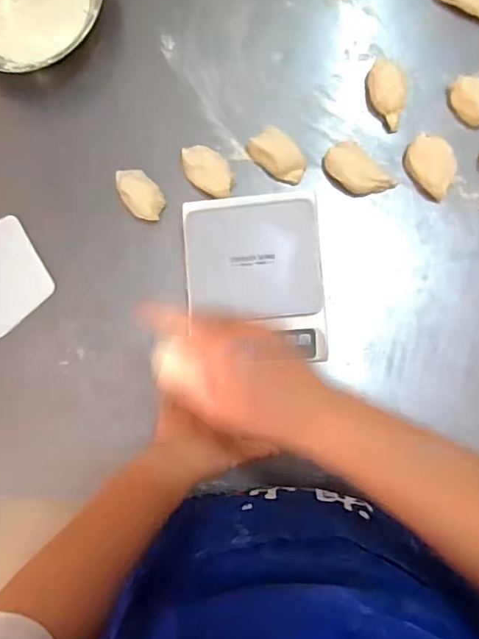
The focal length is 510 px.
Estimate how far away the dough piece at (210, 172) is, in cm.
58.9
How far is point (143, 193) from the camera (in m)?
0.58
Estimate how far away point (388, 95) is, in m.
0.55
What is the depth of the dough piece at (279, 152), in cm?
58.2
